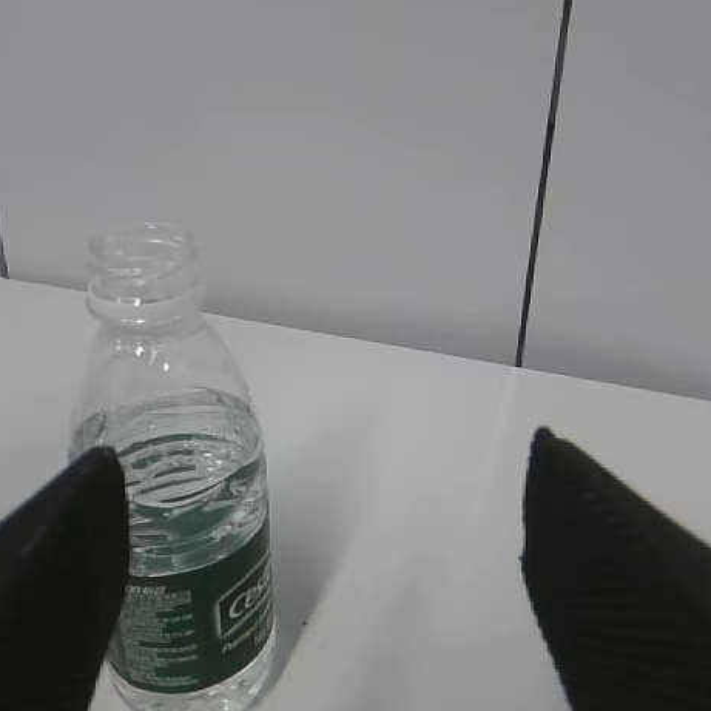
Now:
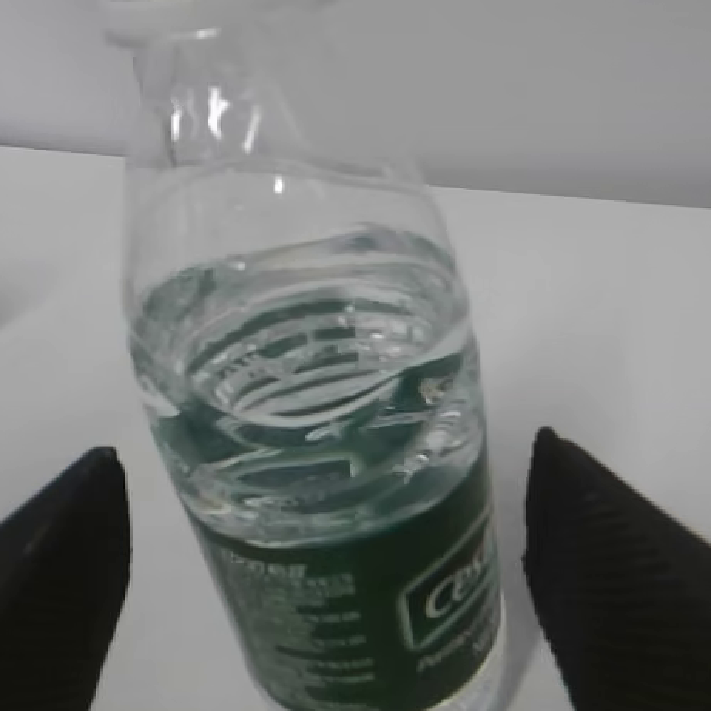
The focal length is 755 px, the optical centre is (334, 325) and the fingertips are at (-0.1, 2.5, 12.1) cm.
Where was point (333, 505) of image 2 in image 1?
[179, 552]
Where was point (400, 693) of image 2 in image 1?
[210, 668]
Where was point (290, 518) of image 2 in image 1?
[156, 559]
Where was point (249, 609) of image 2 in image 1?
[125, 619]
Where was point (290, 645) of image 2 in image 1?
[148, 639]
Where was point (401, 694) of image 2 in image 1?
[211, 669]
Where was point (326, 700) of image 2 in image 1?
[165, 676]
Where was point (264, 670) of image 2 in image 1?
[128, 660]
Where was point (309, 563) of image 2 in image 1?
[167, 585]
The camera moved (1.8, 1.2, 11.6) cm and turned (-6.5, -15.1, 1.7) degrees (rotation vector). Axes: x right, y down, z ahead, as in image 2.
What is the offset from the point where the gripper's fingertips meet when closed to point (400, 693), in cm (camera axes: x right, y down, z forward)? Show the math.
In image 1: (210, 668)
Lens distortion: small
Corrected for the turn = (210, 668) rotated by (6.5, 15.1, -1.7) degrees = (420, 568)
Parallax in y = 568 - 693 = -125 px
Pixels from centre = 568 - 325 = 243 px
Depth = (focal length * move down - pixels from centre * move ahead) / parallax = (755 * 1.2 - 243 * 11.6) / (-125) = (906 - 2818.8) / (-125) = -1912.8 / (-125) = 15.3 cm
Right of the camera = (x - centre x) * depth / focal length = (400 - 334) * 15.3 / 755 = 1.3 cm
Down from the camera = (y - centre y) * depth / focal length = (693 - 325) * 15.3 / 755 = 7.5 cm
From the fingertips = (right, down, depth) - fingertips = (1.3, 7.5, 15.3) - (-0.1, 2.5, 12.1) = (1.4, 5.0, 3.2) cm
Between the fingers? no
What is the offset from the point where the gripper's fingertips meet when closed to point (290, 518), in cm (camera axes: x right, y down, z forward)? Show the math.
In image 1: (156, 559)
Lens distortion: small
Corrected for the turn = (156, 559) rotated by (6.5, 15.1, -1.7) degrees = (366, 465)
Parallax in x = 366 - 290 = 76 px
Pixels from centre = 366 - 334 = 32 px
Depth = (focal length * move right - pixels from centre * move ahead) / parallax = (755 * 1.8 - 32 * 11.6) / 76 = (1359 - 371.2) / 76 = 987.8 / 76 = 13.0 cm
Right of the camera = (x - centre x) * depth / focal length = (290 - 334) * 13.0 / 755 = -0.8 cm
Down from the camera = (y - centre y) * depth / focal length = (518 - 325) * 13.0 / 755 = 3.3 cm
From the fingertips = (right, down, depth) - fingertips = (-0.8, 3.3, 13.0) - (-0.1, 2.5, 12.1) = (-0.7, 0.8, 0.9) cm
Between the fingers? maybe
